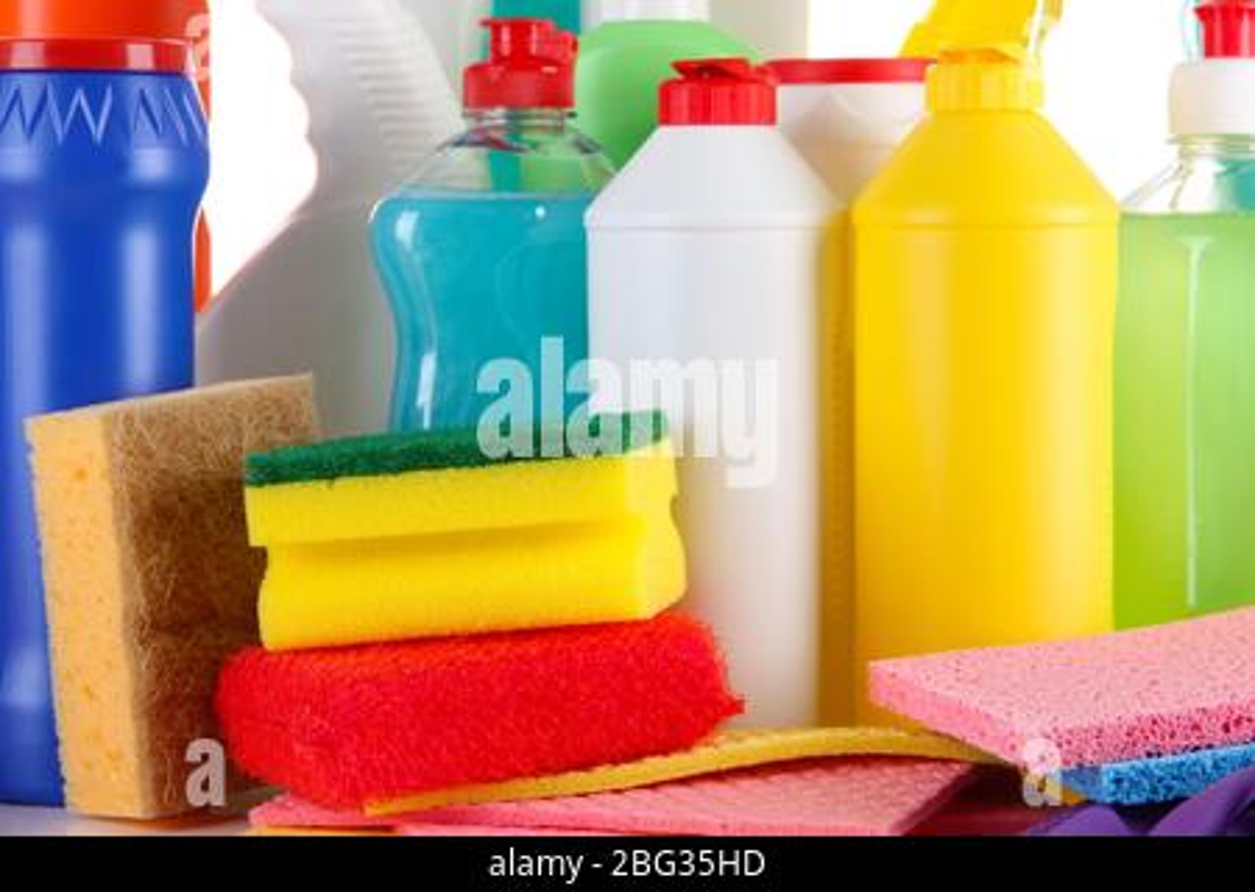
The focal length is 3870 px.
Prompt: Guess how far the cleaning sponge @ (469,706) is from the lens. [inches] Format: JSON
Response: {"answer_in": 39.8}

Prompt: Checking: how far is the white bottle with red cap @ (729,363) from my camera right now? [inches] Format: JSON
Response: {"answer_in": 42.7}

Prompt: How much distance separates the camera from the teal plastic bottle @ (495,246)? [inches] Format: JSON
Response: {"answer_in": 45.5}

Prompt: How far away from the viewer does the beige sponge @ (151,581) sit? [inches] Format: JSON
Response: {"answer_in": 41.5}

Prompt: Would the pink sponge @ (701,804) be more than 20 in from the camera in this shot? Format: JSON
Response: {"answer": true}

